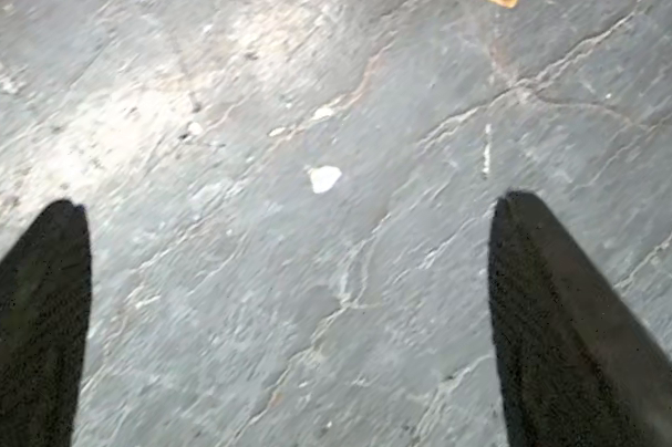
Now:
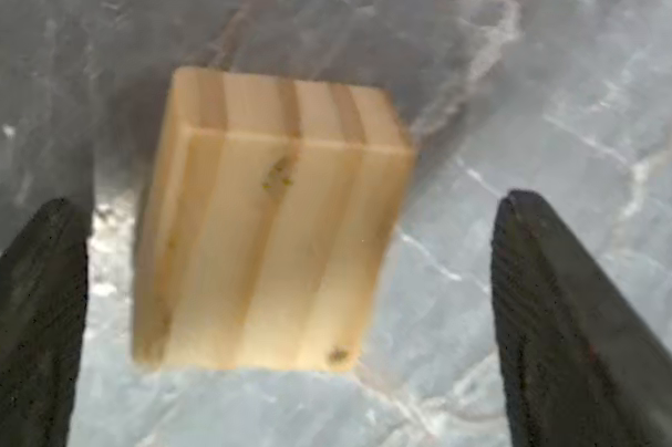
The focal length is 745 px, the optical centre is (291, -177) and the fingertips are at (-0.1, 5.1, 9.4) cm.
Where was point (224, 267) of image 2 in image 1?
out of view
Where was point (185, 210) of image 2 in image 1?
out of view
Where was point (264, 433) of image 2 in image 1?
[434, 73]
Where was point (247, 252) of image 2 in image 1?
out of view
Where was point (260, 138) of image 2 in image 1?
out of view
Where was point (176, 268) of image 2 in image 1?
out of view
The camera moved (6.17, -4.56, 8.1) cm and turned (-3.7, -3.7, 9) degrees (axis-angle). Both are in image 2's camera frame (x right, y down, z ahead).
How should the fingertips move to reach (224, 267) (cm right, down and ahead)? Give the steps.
Match in image 1: out of view, so can't triangulate
Depth ~ 8.9 cm
Right of the camera ~ -0.8 cm
Down from the camera ~ 5.0 cm
Offset = (right, down, depth) - fingertips = (-0.8, 5.0, 8.9) - (-0.1, 5.1, 9.4) = (-0.7, -0.1, -0.5) cm
Between the fingers? yes
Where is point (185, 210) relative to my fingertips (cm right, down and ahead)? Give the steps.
Match in image 1: out of view, so can't triangulate
Depth ~ 8.6 cm
Right of the camera ~ -1.2 cm
Down from the camera ~ 4.2 cm
Offset = (right, down, depth) - fingertips = (-1.2, 4.2, 8.6) - (-0.1, 5.1, 9.4) = (-1.1, -0.9, -0.8) cm
Between the fingers? maybe
